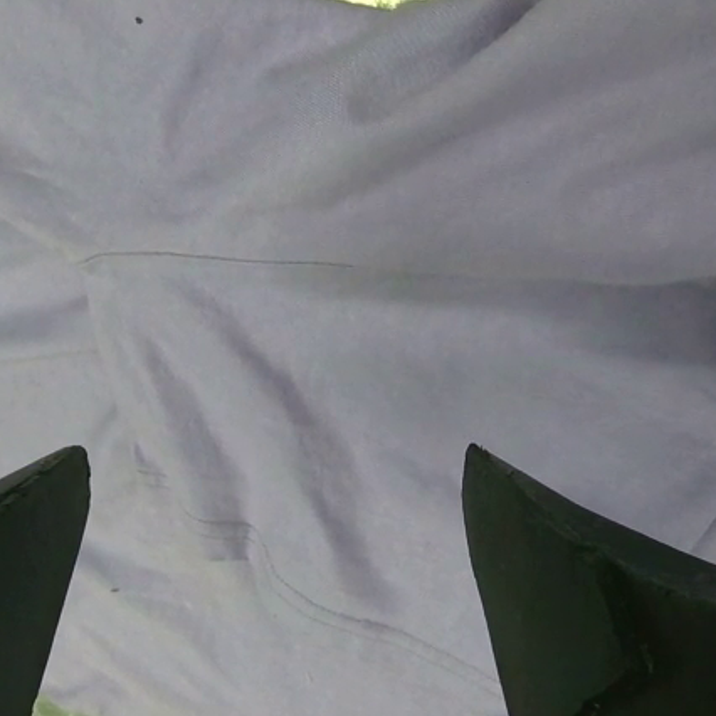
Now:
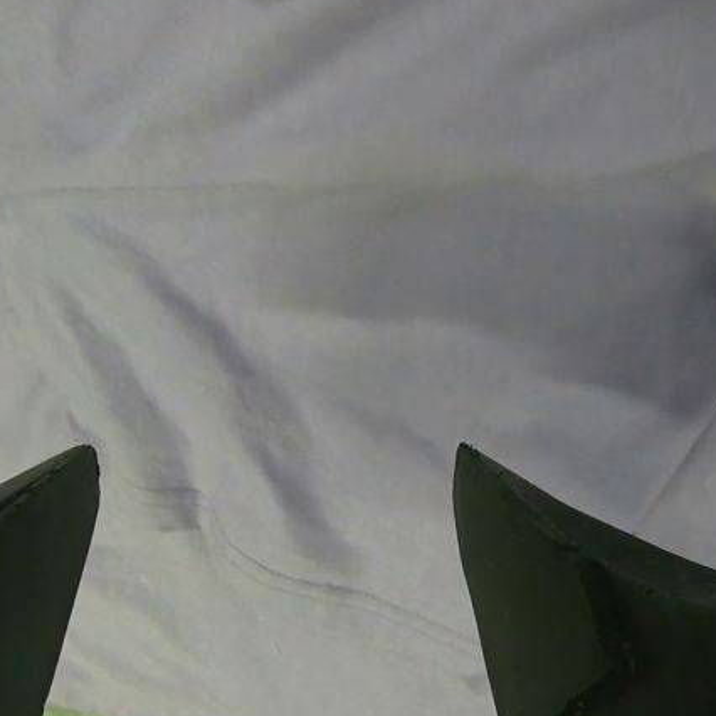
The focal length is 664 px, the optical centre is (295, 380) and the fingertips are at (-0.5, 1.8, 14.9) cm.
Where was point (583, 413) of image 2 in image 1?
[614, 481]
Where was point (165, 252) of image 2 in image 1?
[245, 314]
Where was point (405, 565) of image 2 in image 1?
[440, 607]
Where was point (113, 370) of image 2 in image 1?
[184, 412]
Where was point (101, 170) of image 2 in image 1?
[196, 240]
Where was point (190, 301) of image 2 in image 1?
[264, 357]
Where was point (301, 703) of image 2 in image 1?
out of view
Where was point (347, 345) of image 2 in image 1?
[404, 406]
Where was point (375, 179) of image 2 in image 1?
[443, 268]
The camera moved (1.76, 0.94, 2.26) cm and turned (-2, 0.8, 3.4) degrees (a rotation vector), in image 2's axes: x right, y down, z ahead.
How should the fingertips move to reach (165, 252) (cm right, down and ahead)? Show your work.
Match in image 1: (245, 314)
Lens distortion: small
Corrected for the turn = (245, 314) rotated by (2, -0.8, -3.4) degrees = (231, 294)
Disparity in x = 231 - 165 = 66 px
Pixels from centre = 231 - 295 = -64 px
Depth = (focal length · move right - pixels from centre · move ahead) / disparity = (664 · 1.76 - (-64) · 2.26) / 66 = (1168.64 - (-144.64)) / 66 = 1313.28 / 66 = 19.9 cm
Right of the camera = (x - centre x) · depth / focal length = (165 - 295) · 19.9 / 664 = -3.9 cm
Down from the camera = (y - centre y) · depth / focal length = (252 - 380) · 19.9 / 664 = -3.8 cm
Offset = (right, down, depth) - fingertips = (-3.9, -3.8, 19.9) - (-0.5, 1.8, 14.9) = (-3.4, -5.6, 5.0) cm
Between the fingers? no
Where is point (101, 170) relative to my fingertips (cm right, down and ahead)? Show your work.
Match in image 1: (196, 240)
Lens distortion: small
Corrected for the turn = (196, 240) rotated by (2, -0.8, -3.4) degrees = (177, 222)
Disparity in x = 177 - 101 = 76 px
Pixels from centre = 177 - 295 = -118 px
Depth = (focal length · move right - pixels from centre · move ahead) / disparity = (664 · 1.76 - (-118) · 2.26) / 76 = (1168.64 - (-266.68)) / 76 = 1435.32 / 76 = 18.9 cm
Right of the camera = (x - centre x) · depth / focal length = (101 - 295) · 18.9 / 664 = -5.5 cm
Down from the camera = (y - centre y) · depth / focal length = (170 - 380) · 18.9 / 664 = -6.0 cm
Offset = (right, down, depth) - fingertips = (-5.5, -6.0, 18.9) - (-0.5, 1.8, 14.9) = (-5.0, -7.8, 4.0) cm
Between the fingers? no
